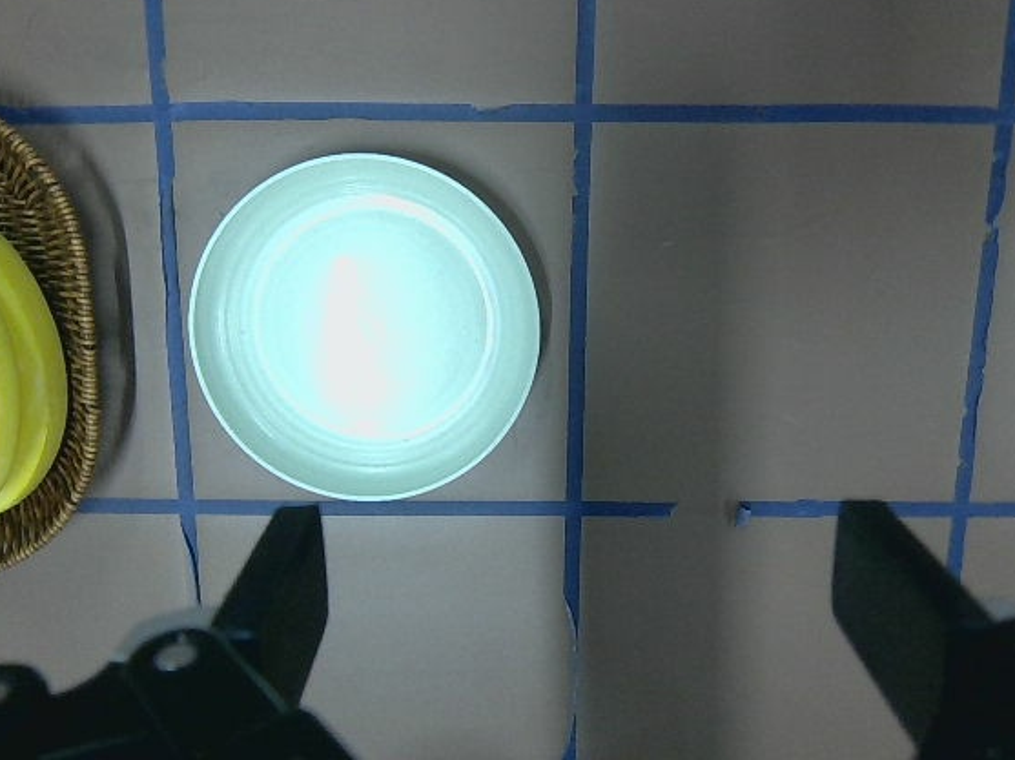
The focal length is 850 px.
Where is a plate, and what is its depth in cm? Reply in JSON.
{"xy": [363, 321], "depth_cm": 49.5}
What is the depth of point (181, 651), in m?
0.099
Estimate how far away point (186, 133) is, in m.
0.482
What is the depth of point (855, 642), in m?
0.136
